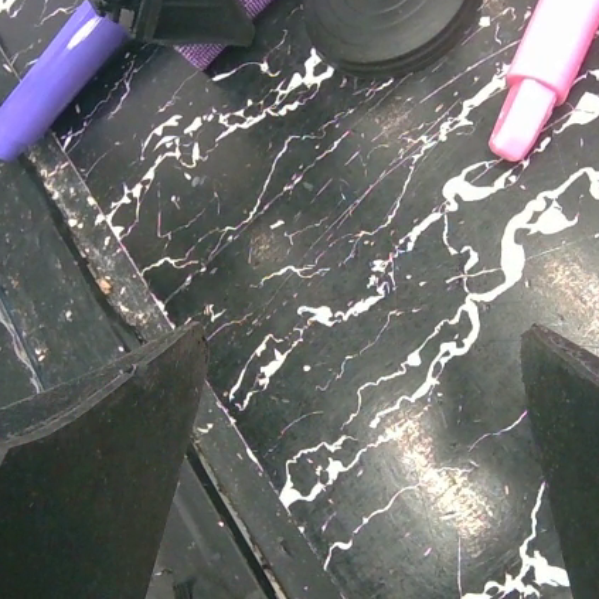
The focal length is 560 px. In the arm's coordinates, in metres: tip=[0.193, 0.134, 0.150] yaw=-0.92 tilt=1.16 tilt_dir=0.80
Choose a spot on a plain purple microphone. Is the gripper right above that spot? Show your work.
Plain purple microphone: pixel (89, 38)
Going straight down, the gripper lands at: (452, 376)
Gap right in the image ≈ -0.236 m
Gap up in the image ≈ 0.229 m
Image right, in the arm's axes = (cos(yaw), sin(yaw)) = (cos(-0.92), sin(-0.92)) = (0.606, -0.796)
Image up, in the arm's axes = (-sin(yaw), cos(yaw)) = (0.796, 0.606)
Move = gap right * image right + gap up * image up = -0.236 * (0.606, -0.796) + 0.229 * (0.796, 0.606) = (0.039, 0.327) m
New position = tip + move = (0.193, 0.134) + (0.039, 0.327) = (0.232, 0.461) m
Distance to move = sqrt(0.039^2 + 0.327^2) = 0.329 m
Lined up (within 0.02 m)? 0.329 >= 0.02, so no
